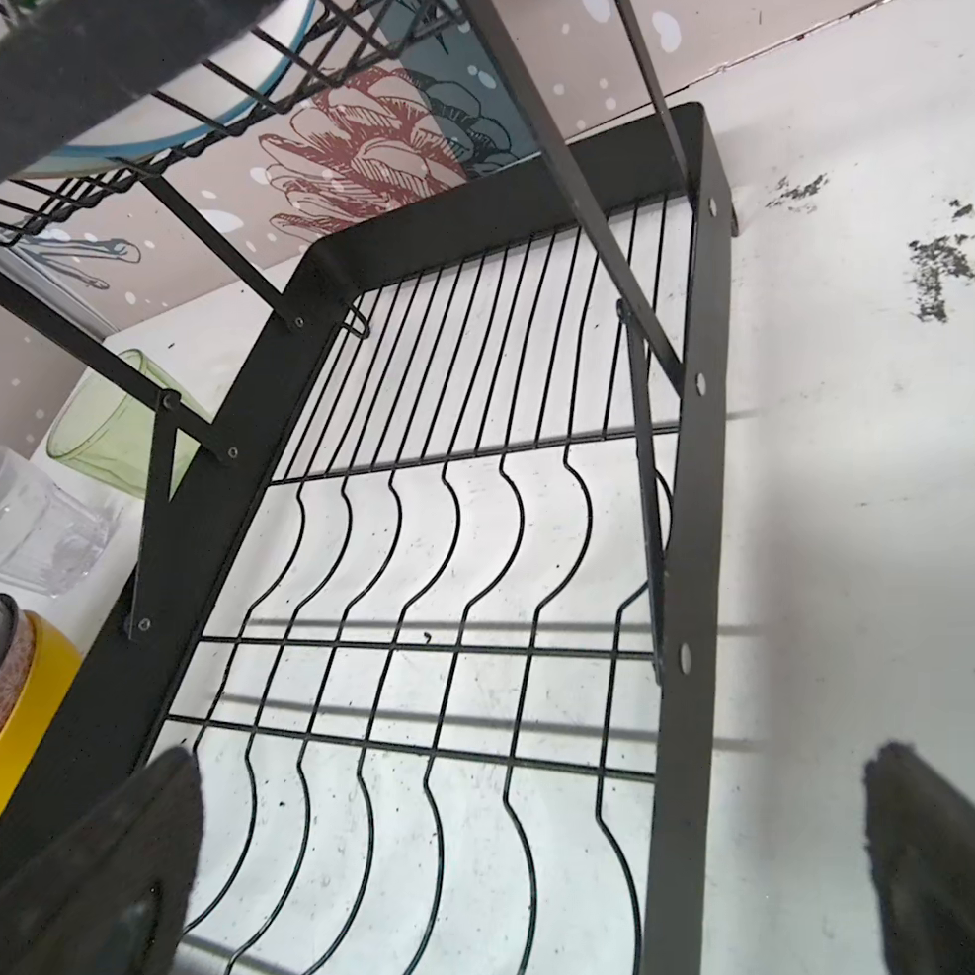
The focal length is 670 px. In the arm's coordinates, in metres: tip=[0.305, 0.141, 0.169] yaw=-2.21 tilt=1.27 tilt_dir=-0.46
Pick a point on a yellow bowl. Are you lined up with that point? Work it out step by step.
Yellow bowl: at (54, 647)
Where the gripper would land if lowered vertically: (786, 919)
Gap right in the image ≈ -0.366 m
Gap up in the image ≈ 0.138 m
Image right, in the arm's axes = (cos(yaw), sin(yaw)) = (cos(-2.21), sin(-2.21)) = (-0.597, -0.803)
Image up, in the arm's axes = (-sin(yaw), cos(yaw)) = (0.803, -0.597)
Move = gap right × image right + gap up × image up = -0.366 × (-0.597, -0.803) + 0.138 × (0.803, -0.597) = (0.329, 0.212) m
New position = tip + move = (0.305, 0.141) + (0.329, 0.212) = (0.634, 0.353) m
Distance to move = √(0.329² + 0.212²) = 0.391 m
Lined up (within 0.02 m)? 0.391 ≥ 0.02, so no
